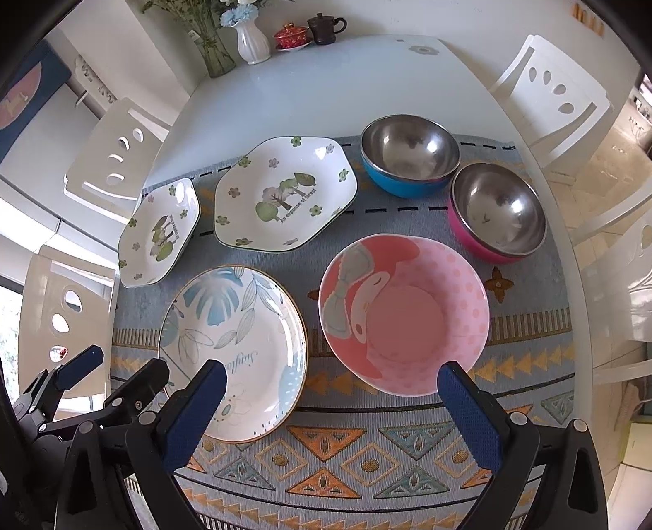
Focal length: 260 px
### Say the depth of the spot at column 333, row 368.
approximately 0.246 meters

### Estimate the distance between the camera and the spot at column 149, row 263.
approximately 0.342 meters

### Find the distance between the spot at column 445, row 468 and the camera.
approximately 0.181 meters

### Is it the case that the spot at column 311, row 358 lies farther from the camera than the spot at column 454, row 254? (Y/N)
Y

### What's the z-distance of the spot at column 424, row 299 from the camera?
approximately 0.249 meters

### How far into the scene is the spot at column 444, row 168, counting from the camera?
approximately 0.260 meters

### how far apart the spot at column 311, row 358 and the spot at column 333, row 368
approximately 0.026 meters

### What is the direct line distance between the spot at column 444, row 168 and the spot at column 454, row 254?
approximately 0.120 meters

